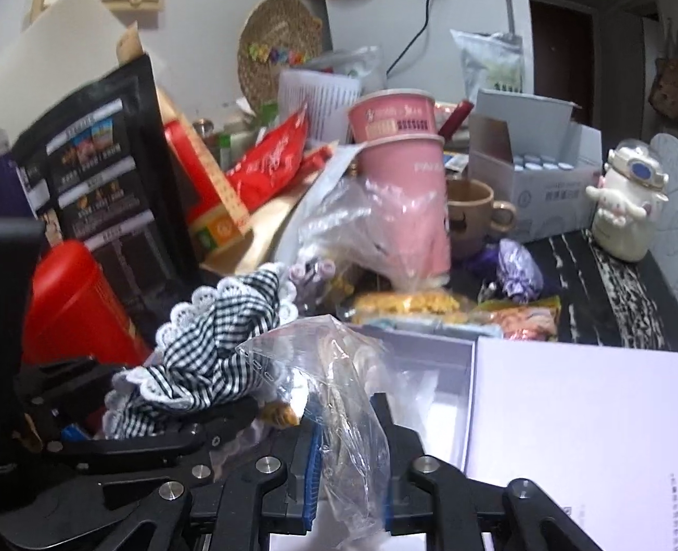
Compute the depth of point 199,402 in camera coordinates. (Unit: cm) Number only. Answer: 12.3
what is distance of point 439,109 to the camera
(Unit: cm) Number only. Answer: 49.5
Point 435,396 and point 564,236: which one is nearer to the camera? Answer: point 435,396
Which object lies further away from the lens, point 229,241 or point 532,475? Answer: point 229,241
